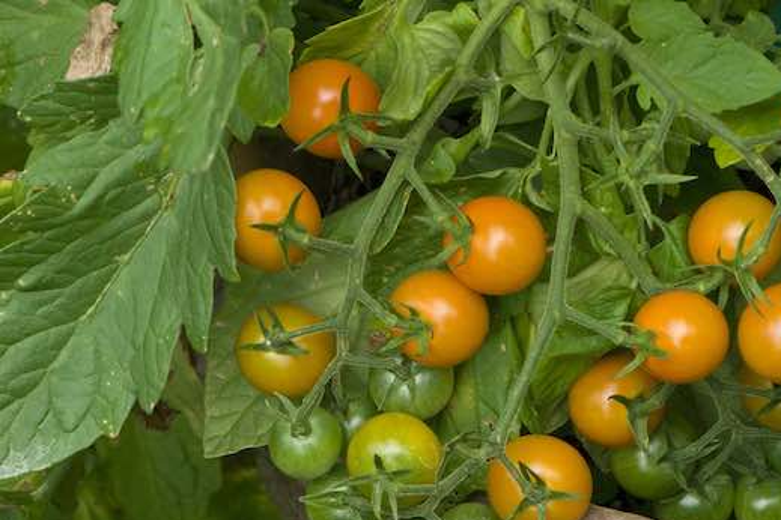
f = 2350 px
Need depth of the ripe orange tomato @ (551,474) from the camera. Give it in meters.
0.650 m
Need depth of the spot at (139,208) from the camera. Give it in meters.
0.666 m
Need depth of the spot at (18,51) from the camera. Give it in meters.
0.712 m
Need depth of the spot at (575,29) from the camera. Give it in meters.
0.689 m
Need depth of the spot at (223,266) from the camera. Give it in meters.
0.647 m
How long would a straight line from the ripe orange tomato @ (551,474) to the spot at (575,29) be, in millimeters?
134 mm
